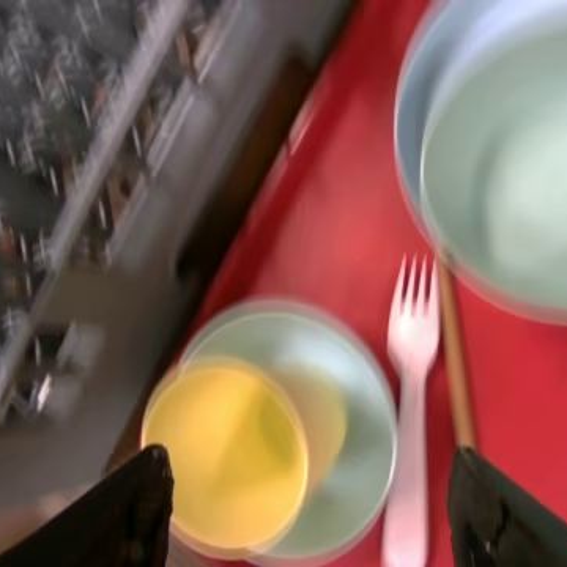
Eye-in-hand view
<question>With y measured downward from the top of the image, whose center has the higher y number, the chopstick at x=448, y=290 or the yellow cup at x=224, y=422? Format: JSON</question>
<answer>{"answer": "the yellow cup"}</answer>
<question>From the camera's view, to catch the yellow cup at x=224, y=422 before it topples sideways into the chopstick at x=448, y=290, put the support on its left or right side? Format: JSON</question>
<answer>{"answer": "right"}</answer>
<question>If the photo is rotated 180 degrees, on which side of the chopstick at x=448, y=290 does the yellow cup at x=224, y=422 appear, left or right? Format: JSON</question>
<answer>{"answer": "right"}</answer>
